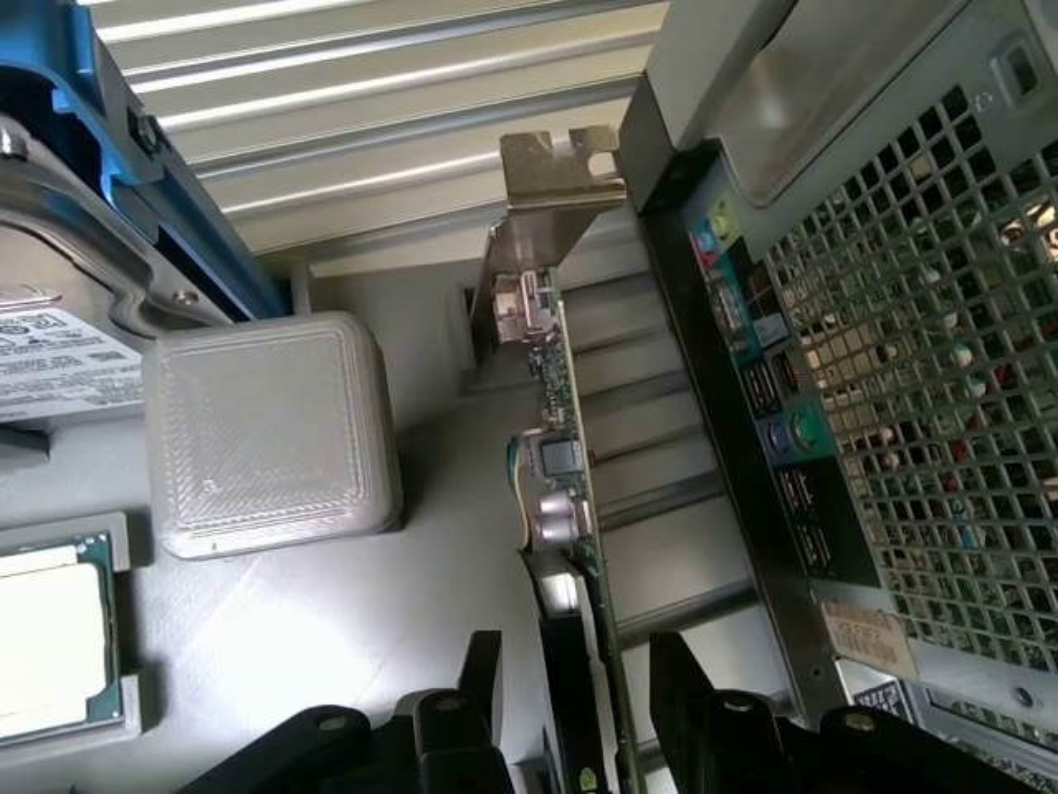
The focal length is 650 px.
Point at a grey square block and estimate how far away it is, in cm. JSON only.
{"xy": [273, 430], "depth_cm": 7.8}
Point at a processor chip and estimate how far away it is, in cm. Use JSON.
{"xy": [48, 645], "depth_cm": 18.3}
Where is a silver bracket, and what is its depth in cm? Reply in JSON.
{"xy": [556, 182], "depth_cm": 9.9}
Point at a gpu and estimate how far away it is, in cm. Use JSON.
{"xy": [566, 482], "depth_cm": 14.3}
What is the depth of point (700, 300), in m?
0.222
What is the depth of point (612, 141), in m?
0.101
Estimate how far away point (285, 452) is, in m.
0.078
